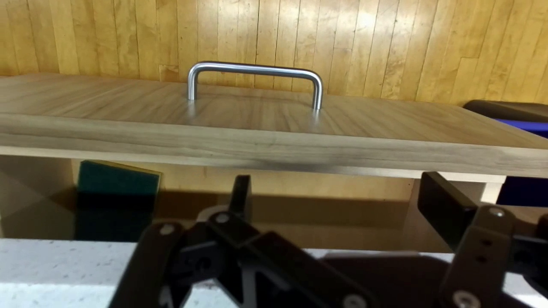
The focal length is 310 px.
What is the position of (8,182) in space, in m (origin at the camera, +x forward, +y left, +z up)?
(0.230, 0.195, -0.021)

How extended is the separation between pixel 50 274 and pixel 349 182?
0.256 metres

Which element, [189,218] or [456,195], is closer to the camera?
[456,195]

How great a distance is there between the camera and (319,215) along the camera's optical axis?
0.334 meters

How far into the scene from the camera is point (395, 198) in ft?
1.096

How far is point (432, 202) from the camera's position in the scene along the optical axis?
0.484ft

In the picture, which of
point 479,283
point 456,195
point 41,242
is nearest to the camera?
point 479,283

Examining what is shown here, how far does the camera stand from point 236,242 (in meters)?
0.099

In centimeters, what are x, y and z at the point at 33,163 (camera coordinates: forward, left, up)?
(25.4, 19.6, -0.8)

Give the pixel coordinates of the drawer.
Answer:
[274, 147]

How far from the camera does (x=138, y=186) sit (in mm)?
304

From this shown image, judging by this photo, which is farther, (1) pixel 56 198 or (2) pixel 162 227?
(1) pixel 56 198

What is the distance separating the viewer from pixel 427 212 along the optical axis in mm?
152

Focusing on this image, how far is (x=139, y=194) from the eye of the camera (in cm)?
30.6

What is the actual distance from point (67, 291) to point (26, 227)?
0.113 meters

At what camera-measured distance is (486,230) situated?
101 mm

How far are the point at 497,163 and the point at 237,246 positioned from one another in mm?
194

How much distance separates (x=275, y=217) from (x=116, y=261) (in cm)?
17.5
